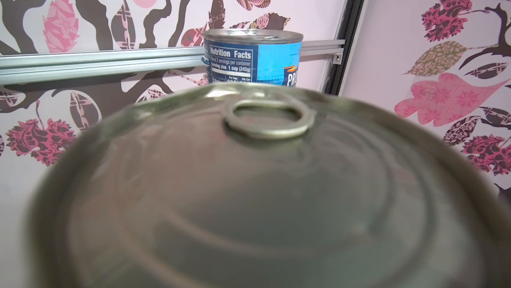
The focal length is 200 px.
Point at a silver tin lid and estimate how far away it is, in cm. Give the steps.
Position in the image: (226, 38)
Endpoints: (203, 36), (303, 36)
Apparent size = 303 - 203 = 100 px
Actual size ≈ 7.8 cm
Depth = focal length · actual size / apparent size = 200 · 7.8 / 100 = 15.6 cm
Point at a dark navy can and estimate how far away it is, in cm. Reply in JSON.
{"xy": [246, 54], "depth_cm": 14.5}
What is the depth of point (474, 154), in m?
0.447
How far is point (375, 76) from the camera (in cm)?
56.8
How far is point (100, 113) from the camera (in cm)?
36.7
